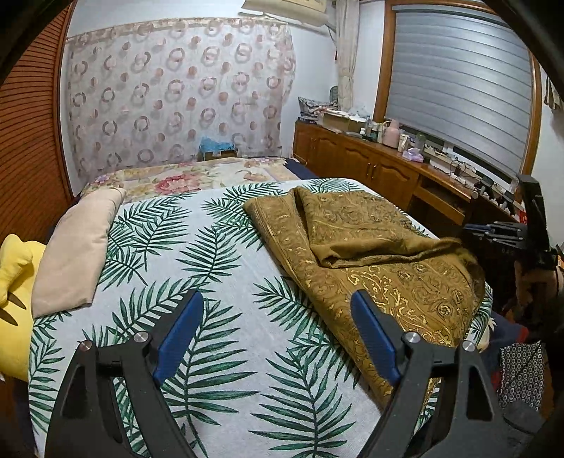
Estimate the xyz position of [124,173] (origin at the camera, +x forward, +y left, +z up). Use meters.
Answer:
(1.067, 0.943, 0.394)

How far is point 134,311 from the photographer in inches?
6.93

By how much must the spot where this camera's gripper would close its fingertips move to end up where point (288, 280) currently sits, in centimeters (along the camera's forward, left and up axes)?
(11.2, -1.4, -1.4)

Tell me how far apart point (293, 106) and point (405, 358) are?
241.5 cm

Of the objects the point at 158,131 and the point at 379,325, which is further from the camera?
the point at 158,131

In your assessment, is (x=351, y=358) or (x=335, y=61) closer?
(x=351, y=358)

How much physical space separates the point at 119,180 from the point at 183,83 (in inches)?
43.23

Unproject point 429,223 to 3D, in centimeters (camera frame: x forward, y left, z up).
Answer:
(132.9, -112.7, 10.5)

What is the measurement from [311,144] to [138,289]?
209.4 centimetres

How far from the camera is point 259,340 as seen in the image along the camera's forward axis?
179 mm

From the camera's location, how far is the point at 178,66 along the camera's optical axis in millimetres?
1304

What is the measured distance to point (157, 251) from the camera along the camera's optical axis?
0.822ft

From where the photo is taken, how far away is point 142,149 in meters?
1.58

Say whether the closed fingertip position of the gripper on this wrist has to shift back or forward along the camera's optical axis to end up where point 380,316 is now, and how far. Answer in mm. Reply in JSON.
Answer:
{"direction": "back", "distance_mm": 46}

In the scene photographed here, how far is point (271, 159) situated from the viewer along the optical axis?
58.57 inches

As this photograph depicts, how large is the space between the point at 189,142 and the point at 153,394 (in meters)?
2.09

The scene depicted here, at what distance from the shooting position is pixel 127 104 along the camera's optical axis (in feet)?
4.21

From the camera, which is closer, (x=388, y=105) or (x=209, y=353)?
(x=209, y=353)

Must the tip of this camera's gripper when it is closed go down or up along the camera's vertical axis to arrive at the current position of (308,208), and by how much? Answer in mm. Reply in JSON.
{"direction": "up", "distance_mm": 80}

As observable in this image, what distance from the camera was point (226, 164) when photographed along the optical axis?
4.313 feet

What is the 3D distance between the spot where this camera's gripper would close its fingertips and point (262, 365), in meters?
0.08

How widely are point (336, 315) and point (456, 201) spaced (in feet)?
4.46

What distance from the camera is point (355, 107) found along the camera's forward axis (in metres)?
1.81

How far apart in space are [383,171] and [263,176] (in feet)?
2.76

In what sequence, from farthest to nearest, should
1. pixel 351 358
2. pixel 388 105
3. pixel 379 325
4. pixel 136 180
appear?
pixel 388 105
pixel 136 180
pixel 351 358
pixel 379 325

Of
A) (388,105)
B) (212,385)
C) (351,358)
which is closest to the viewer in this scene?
(212,385)

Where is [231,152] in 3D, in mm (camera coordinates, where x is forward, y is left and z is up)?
(1769, 398, 740)
